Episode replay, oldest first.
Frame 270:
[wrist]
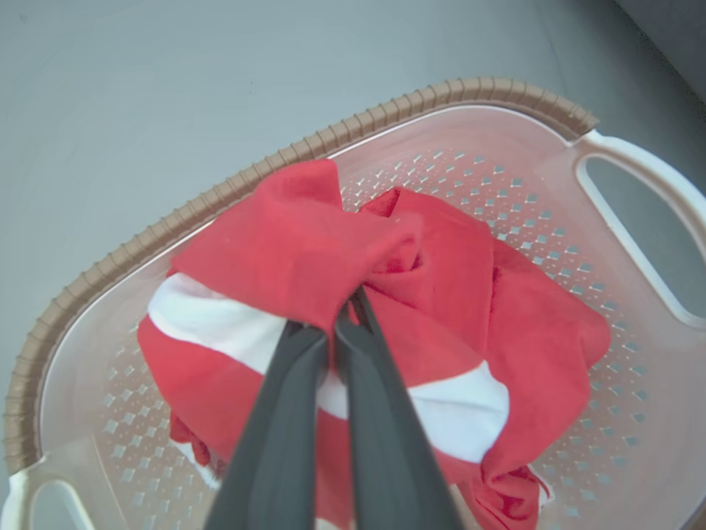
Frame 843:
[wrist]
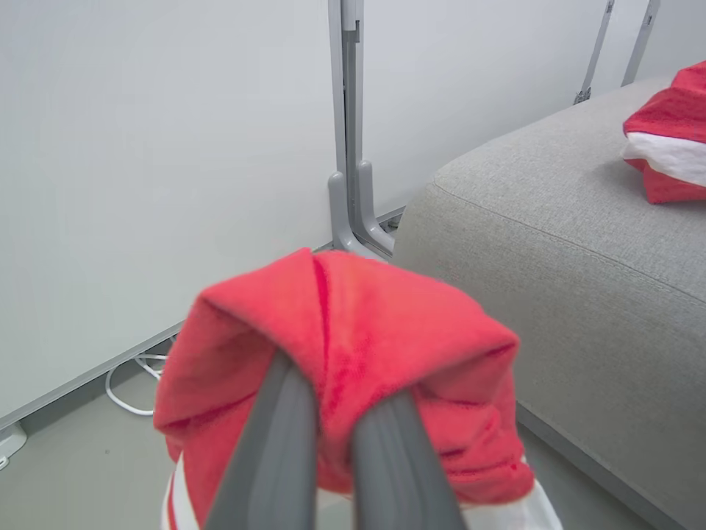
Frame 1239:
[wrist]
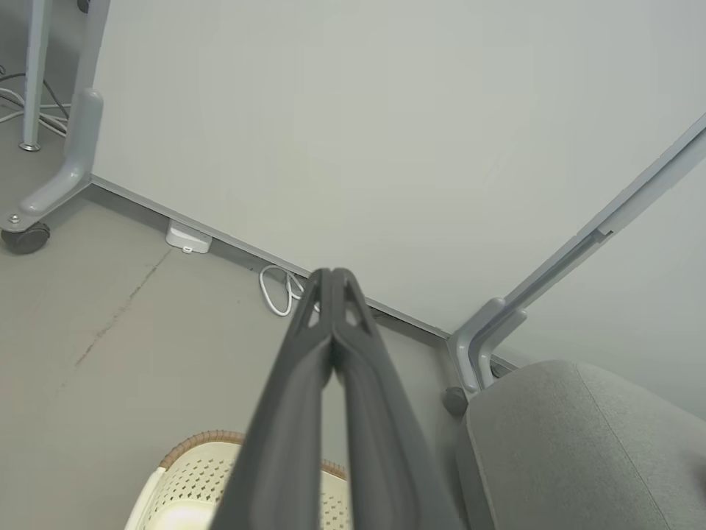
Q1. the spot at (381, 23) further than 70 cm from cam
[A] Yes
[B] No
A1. B

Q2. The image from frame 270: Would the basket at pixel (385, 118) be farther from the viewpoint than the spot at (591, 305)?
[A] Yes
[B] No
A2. B

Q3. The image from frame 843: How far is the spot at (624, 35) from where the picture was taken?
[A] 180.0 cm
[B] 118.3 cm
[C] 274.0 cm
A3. B

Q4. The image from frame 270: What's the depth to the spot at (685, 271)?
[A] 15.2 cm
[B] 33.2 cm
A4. B

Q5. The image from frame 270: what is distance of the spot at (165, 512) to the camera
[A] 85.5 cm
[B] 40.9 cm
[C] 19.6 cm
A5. C

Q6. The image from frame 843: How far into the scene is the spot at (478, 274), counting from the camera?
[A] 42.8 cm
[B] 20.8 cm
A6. A

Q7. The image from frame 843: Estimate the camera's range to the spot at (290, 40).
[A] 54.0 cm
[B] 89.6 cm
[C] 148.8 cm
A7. A

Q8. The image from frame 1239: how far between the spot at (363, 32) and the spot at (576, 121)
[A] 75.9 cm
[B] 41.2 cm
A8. B

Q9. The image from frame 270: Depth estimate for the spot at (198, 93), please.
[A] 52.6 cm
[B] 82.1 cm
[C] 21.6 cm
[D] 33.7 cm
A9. D

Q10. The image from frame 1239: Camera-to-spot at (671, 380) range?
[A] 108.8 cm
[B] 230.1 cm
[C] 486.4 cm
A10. A

